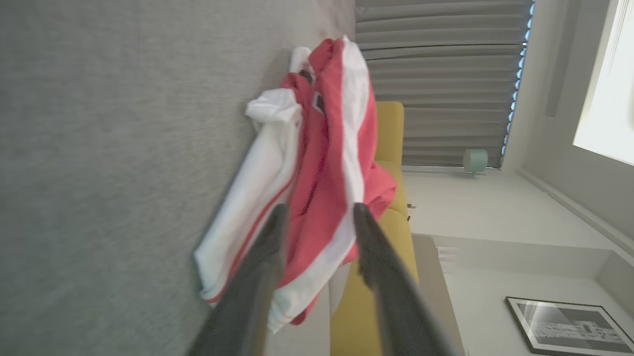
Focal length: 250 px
how far is it the surface at (159, 162) to the surface at (485, 41)
Answer in metres.
Answer:
3.86 meters.
Depth reading at the surface at (485, 41), in metres?
Answer:
2.94 meters.
Depth estimate for the surface at (247, 135), please. Answer in metres.
Answer:
0.18 meters.
